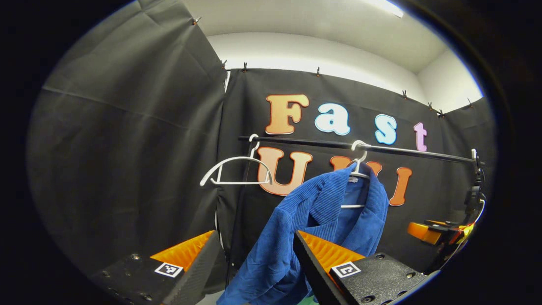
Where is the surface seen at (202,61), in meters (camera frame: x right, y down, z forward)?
(-0.365, -0.579, 0.670)

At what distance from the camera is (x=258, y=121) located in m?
0.978

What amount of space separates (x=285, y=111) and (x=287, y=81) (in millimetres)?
290

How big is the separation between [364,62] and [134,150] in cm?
196.5

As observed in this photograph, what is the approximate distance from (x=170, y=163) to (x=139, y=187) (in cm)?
20.6

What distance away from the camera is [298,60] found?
3.942 feet

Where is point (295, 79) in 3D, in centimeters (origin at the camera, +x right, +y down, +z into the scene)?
(18.5, -60.4, 102.8)

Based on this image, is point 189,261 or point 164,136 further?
point 164,136

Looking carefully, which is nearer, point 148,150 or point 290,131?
point 148,150

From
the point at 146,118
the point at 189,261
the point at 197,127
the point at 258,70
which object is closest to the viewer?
the point at 189,261

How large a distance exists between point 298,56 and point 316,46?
0.349 metres

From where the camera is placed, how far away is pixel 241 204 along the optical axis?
3.044 feet

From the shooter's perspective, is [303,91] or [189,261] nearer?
[189,261]

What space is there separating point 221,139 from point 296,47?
4.257 ft

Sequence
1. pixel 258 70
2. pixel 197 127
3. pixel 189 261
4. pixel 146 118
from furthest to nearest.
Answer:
1. pixel 258 70
2. pixel 197 127
3. pixel 146 118
4. pixel 189 261

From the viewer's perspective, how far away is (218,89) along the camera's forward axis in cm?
96.9

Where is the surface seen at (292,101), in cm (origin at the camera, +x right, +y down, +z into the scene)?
(14.4, -38.6, 98.8)

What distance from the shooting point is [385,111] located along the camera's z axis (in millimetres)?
885

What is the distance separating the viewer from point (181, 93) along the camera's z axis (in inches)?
22.37

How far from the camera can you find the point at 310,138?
3.101ft

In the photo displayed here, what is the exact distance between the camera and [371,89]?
942 mm

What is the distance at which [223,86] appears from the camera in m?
1.022

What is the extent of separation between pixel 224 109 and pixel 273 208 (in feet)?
2.698
